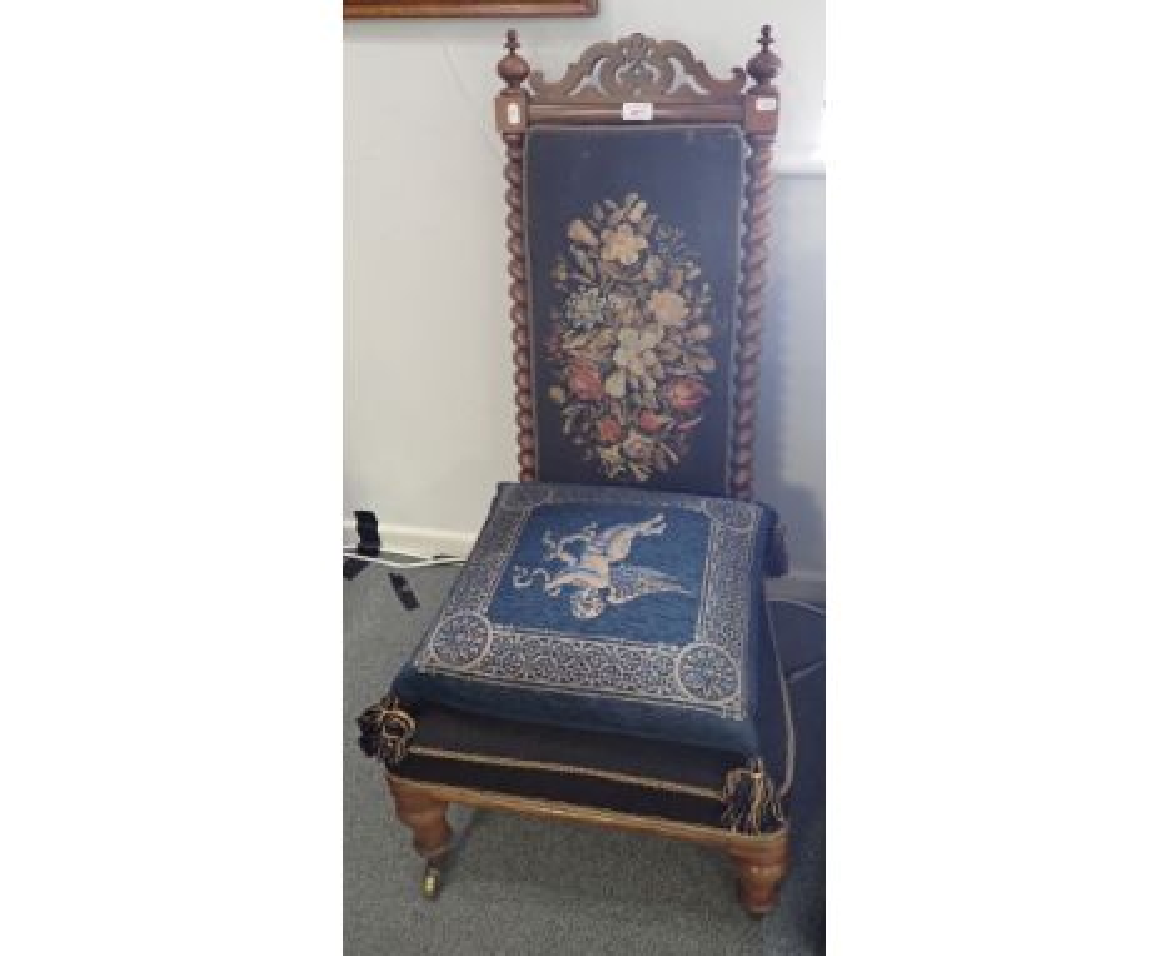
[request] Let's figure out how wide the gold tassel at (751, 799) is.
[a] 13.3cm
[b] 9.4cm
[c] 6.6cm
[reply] c
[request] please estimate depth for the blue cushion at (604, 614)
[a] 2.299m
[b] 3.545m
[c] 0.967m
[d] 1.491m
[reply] d
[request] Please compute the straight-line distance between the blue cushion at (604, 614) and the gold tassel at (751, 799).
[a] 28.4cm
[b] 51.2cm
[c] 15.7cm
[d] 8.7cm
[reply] a
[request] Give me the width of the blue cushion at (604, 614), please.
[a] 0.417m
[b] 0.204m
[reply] a
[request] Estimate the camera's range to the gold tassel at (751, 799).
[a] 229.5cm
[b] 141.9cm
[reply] b
